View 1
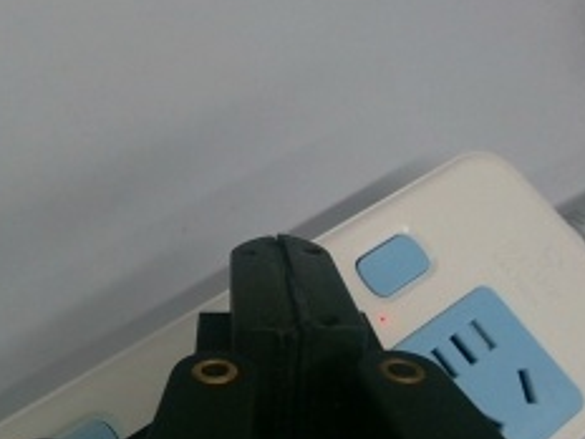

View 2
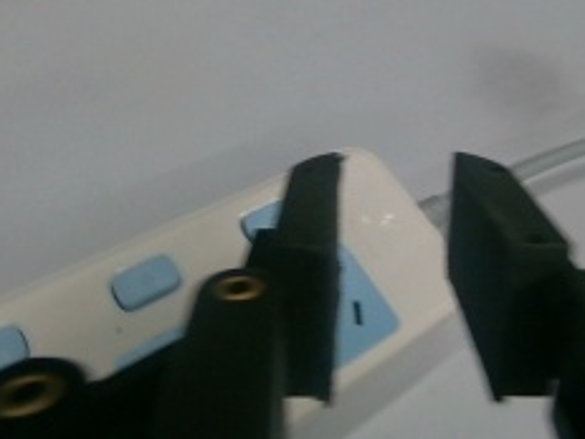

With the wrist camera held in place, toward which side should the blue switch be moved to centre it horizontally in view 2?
right

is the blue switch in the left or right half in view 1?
right

